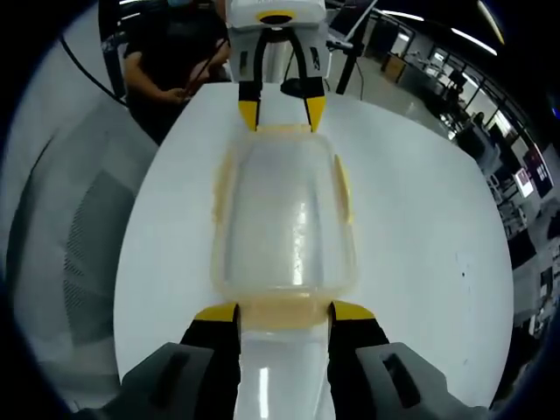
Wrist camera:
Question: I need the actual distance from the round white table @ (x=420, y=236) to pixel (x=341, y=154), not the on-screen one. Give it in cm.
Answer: 20.0

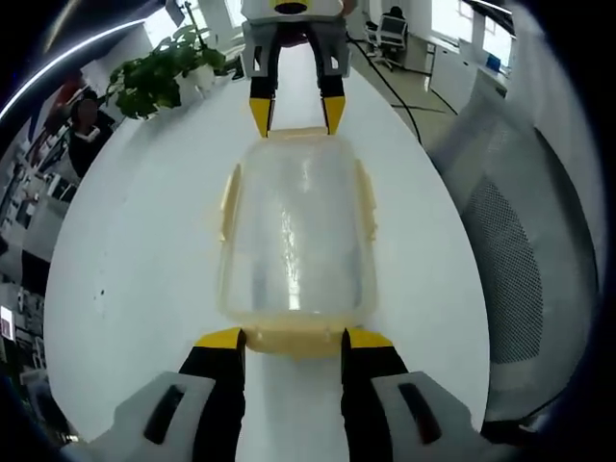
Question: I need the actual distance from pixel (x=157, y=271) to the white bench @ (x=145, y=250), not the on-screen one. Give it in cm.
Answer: 5.4

